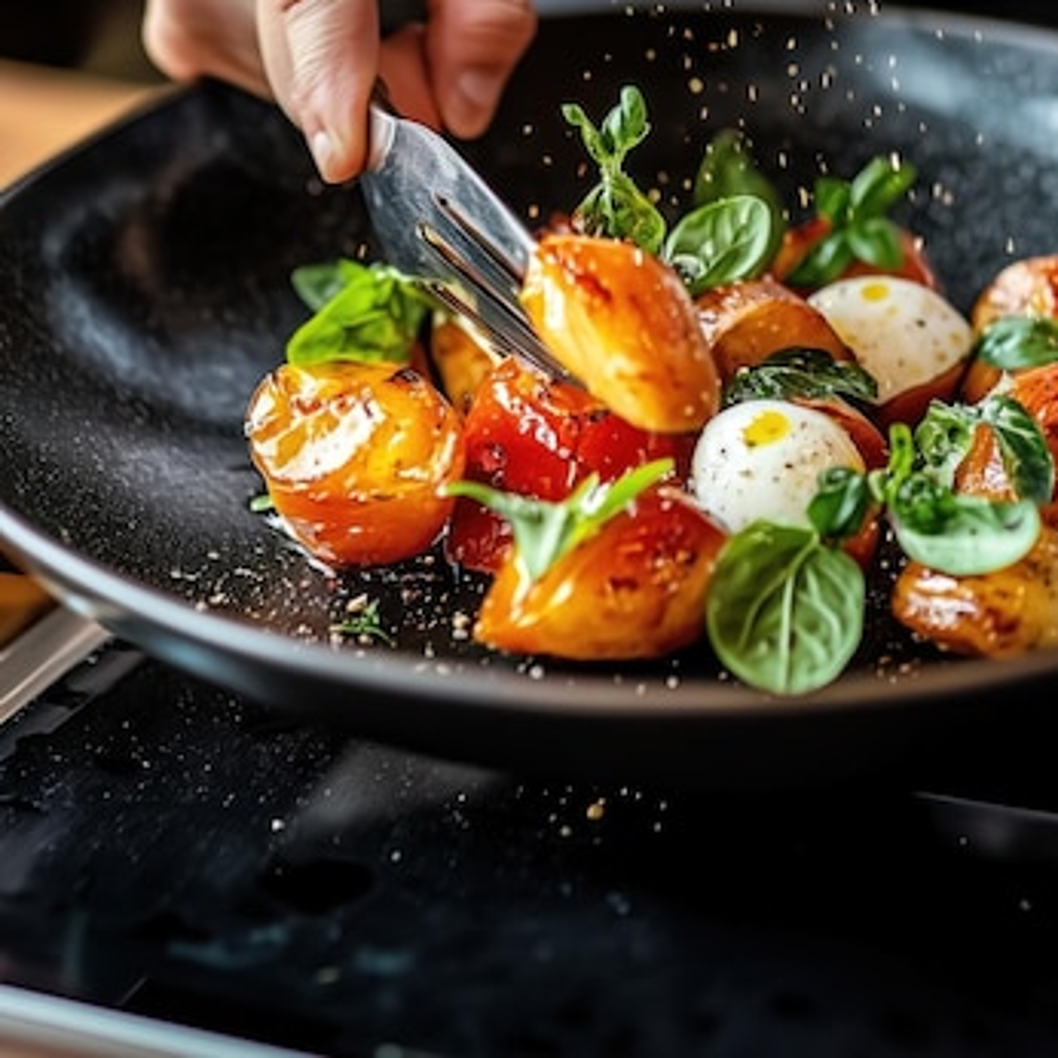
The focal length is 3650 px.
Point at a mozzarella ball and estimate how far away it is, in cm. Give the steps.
Pixel: (765, 463)
Endpoints: (692, 487), (848, 435)
Size in the image = √((848 - 692)² + (487 - 435)²) = 164 px
Actual size ≈ 3.3 cm
Distance = focal length · actual size / size in the image = 3650 · 3.3 / 164 = 73.4 cm
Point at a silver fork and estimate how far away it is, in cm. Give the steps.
Pixel: (451, 230)
Endpoints: (371, 105), (558, 377)
Size in the image = √((558 - 371)² + (377 - 105)²) = 330 px
Actual size ≈ 7.1 cm
Distance = focal length · actual size / size in the image = 3650 · 7.1 / 330 = 78.5 cm
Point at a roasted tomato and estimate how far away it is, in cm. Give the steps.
Pixel: (613, 588)
Endpoints: (481, 640), (726, 536)
Size in the image = √((726 - 481)² + (640 - 536)²) = 266 px
Actual size ≈ 5.0 cm
Distance = focal length · actual size / size in the image = 3650 · 5.0 / 266 = 68.6 cm
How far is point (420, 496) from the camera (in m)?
0.737
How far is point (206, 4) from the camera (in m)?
0.895
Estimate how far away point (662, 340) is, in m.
0.730
